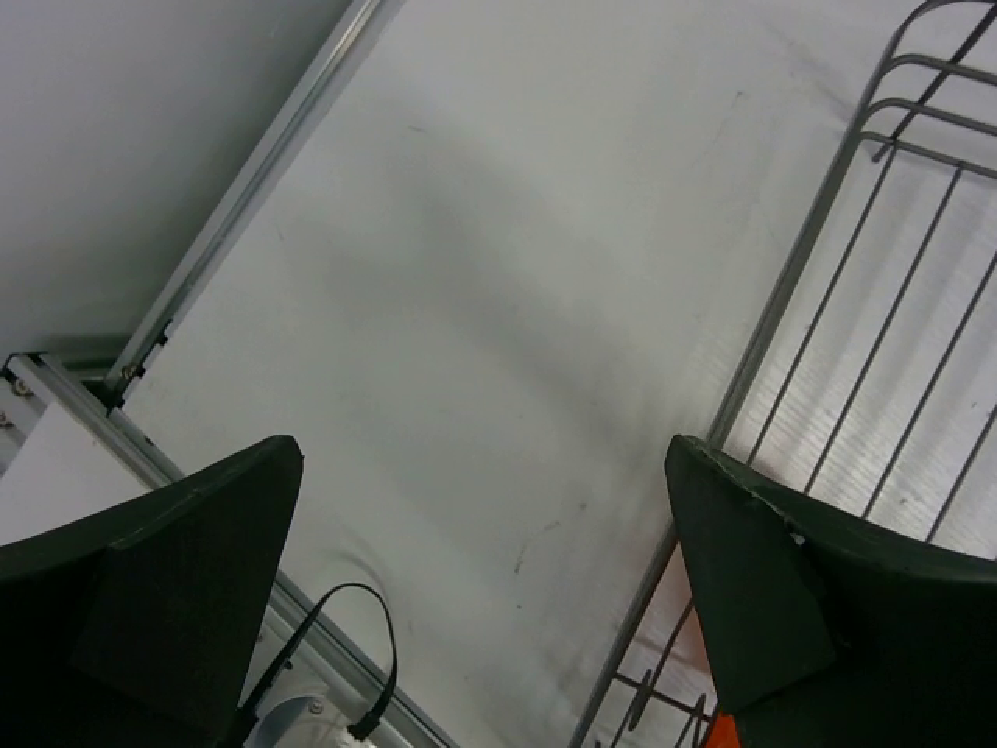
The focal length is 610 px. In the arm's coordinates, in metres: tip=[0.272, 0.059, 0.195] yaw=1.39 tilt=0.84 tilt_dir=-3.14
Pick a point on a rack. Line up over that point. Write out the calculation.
Rack: at (863, 373)
Where the gripper would land: (564, 389)
Offset right in the picture ~ 0.153 m
Offset up in the picture ~ 0.010 m
Picture right, in the arm's axes = (cos(yaw), sin(yaw)) = (cos(1.39), sin(1.39)) = (0.180, 0.984)
Picture up, in the arm's axes = (-sin(yaw), cos(yaw)) = (-0.984, 0.180)
Move = offset right * picture right + offset up * picture up = 0.153 * (0.180, 0.984) + 0.010 * (-0.984, 0.180) = (0.018, 0.152) m
New position = tip + move = (0.272, 0.059) + (0.018, 0.152) = (0.290, 0.211) m
Distance to move = sqrt(0.018**2 + 0.152**2) = 0.153 m
Already lined up (within 0.02 m)? 0.153 >= 0.02, so no
